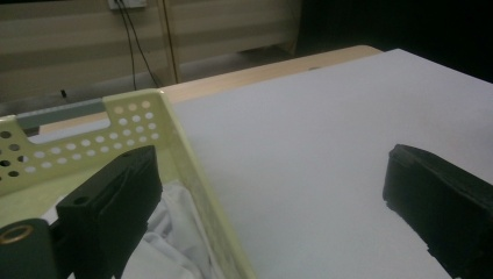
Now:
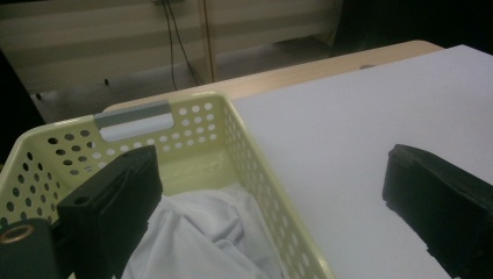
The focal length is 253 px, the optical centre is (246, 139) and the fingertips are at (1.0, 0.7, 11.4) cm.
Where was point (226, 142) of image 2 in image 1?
[168, 141]
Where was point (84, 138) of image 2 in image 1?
[5, 141]
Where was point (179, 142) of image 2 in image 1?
[118, 142]
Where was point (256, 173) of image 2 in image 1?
[189, 169]
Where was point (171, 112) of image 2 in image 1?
[106, 110]
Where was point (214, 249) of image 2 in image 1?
[143, 243]
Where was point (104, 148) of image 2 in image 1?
[30, 150]
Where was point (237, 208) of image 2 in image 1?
[166, 201]
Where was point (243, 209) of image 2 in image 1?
[174, 202]
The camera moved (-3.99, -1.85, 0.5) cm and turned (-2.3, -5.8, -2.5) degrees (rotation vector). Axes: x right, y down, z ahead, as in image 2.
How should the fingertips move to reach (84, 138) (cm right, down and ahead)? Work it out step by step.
In image 1: (5, 141)
Lens distortion: small
Without the rotation = (5, 141) rotated by (2.3, 5.8, 2.5) degrees = (50, 122)
Parallax in x = 50 - 84 = -34 px
Pixels from centre = 50 - 246 = -196 px
Depth = (focal length * move right - pixels from centre * move ahead) / parallax = (253 * (-3.99) - (-196) * 0.5) / (-34) = (-1009.47 - (-98)) / (-34) = -911.47 / (-34) = 26.8 cm
Right of the camera ~ -17.4 cm
Down from the camera ~ -0.1 cm
From the fingertips = (right, down, depth) - fingertips = (-17.4, -0.1, 26.8) - (1.0, 0.7, 11.4) = (-18.4, -0.8, 15.4) cm
Between the fingers? no
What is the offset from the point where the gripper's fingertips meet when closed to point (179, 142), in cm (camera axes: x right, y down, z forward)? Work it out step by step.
In image 1: (118, 142)
Lens distortion: small
Without the rotation = (118, 142) rotated by (2.3, 5.8, 2.5) degrees = (149, 127)
Parallax in x = 149 - 179 = -30 px
Pixels from centre = 149 - 246 = -97 px
Depth = (focal length * move right - pixels from centre * move ahead) / parallax = (253 * (-3.99) - (-97) * 0.5) / (-30) = (-1009.47 - (-48.5)) / (-30) = -960.97 / (-30) = 32.0 cm
Right of the camera = (x - centre x) * depth / focal length = (179 - 246) * 32.0 / 253 = -8.5 cm
Down from the camera = (y - centre y) * depth / focal length = (142 - 139) * 32.0 / 253 = 0.4 cm
From the fingertips = (right, down, depth) - fingertips = (-8.5, 0.4, 32.0) - (1.0, 0.7, 11.4) = (-9.5, -0.3, 20.6) cm
Between the fingers? no
